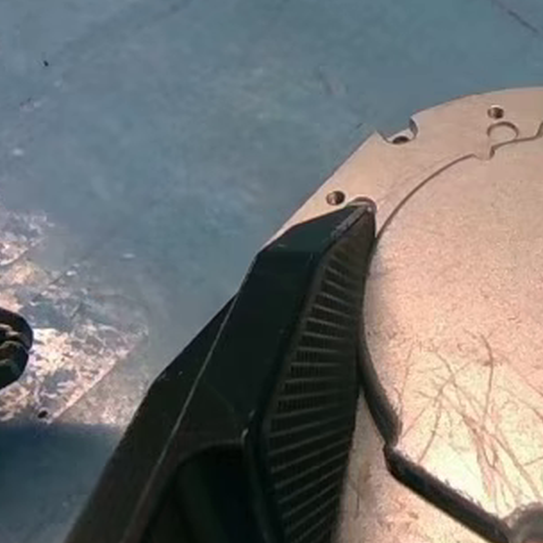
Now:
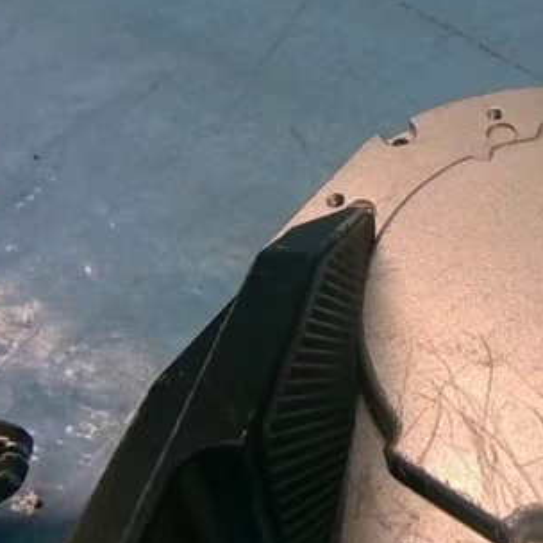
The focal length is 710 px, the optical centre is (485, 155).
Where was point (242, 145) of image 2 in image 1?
[263, 79]
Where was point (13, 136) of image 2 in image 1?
[20, 38]
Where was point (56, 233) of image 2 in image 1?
[65, 143]
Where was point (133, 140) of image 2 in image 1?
[149, 59]
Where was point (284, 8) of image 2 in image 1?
out of view
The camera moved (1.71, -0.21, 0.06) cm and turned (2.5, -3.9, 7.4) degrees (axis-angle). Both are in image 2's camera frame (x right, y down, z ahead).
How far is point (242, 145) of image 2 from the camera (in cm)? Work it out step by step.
Same point in image 1: (263, 79)
Lens distortion: small
With the camera's turn undone = (263, 79) rotated by (-2.5, 3.9, -7.4) degrees = (310, 137)
Shift in x = 310 − 242 = 68 px
Pixels from centre = 310 − 485 = -175 px
Depth = (focal length × move right − pixels from centre × move ahead) ÷ shift = (710 × 1.71 − (-175) × 0.06) ÷ 68 = (1214.1 − (-10.5)) ÷ 68 = 1224.6 ÷ 68 = 18.0 cm
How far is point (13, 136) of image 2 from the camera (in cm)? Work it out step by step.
Same point in image 1: (20, 38)
Lens distortion: too large to triangulate
Depth by eye ≈ 18.5 cm
